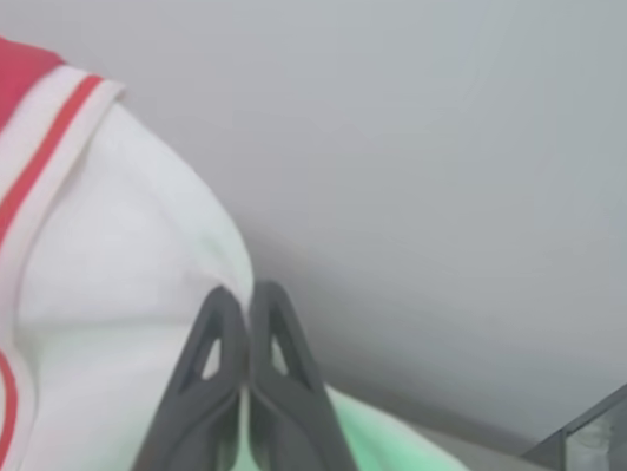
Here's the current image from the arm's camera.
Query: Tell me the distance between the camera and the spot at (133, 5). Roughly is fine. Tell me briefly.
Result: Approximately 283mm.
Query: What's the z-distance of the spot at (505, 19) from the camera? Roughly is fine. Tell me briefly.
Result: Roughly 270mm.
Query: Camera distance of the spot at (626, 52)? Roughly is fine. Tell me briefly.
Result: Its depth is about 275mm.
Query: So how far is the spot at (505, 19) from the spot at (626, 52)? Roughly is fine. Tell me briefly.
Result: I'd say 56mm.
